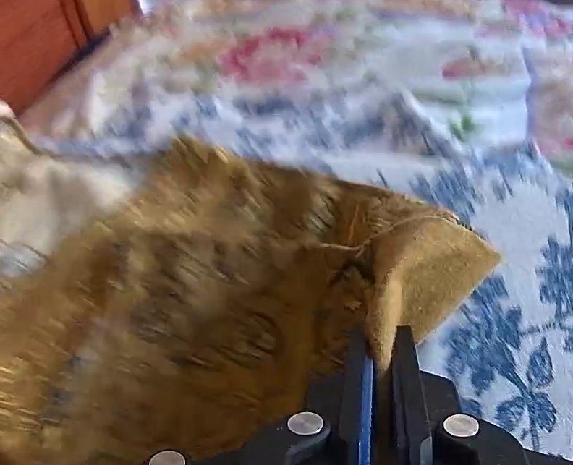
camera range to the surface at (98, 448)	0.142 meters
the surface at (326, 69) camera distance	0.861 meters
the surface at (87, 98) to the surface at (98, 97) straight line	0.028 meters
